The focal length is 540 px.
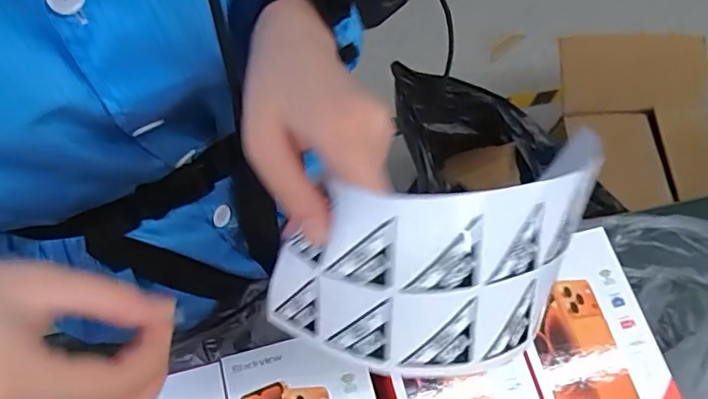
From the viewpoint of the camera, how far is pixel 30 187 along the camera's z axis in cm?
31.5

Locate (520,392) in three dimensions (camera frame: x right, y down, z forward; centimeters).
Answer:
(10.8, 12.6, 35.7)

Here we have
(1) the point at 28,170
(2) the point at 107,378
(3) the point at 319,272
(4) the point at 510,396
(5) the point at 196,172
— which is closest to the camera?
(2) the point at 107,378

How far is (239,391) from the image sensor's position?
0.345m

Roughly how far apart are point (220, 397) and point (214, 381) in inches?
0.40

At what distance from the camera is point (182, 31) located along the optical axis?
0.900 feet

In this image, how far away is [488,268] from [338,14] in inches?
6.43

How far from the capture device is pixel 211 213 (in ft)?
1.586

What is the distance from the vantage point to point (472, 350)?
24.6cm

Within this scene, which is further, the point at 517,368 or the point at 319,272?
the point at 517,368

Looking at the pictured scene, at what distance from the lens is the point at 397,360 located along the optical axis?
0.244 m

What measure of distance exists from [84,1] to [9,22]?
3.3 cm

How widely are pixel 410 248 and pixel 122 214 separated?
0.287 m

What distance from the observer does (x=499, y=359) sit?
250mm

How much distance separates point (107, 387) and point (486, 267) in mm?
164

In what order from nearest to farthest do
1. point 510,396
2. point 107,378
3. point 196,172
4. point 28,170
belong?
point 107,378 → point 28,170 → point 510,396 → point 196,172

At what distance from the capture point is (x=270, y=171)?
256 millimetres

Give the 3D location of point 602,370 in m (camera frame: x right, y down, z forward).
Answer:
(0.165, 0.113, 0.366)

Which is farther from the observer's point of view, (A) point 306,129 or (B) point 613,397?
(B) point 613,397

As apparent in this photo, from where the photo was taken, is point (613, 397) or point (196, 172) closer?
point (613, 397)

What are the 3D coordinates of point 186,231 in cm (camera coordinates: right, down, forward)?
(-14.9, 2.8, 47.8)

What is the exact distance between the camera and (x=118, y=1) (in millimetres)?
251
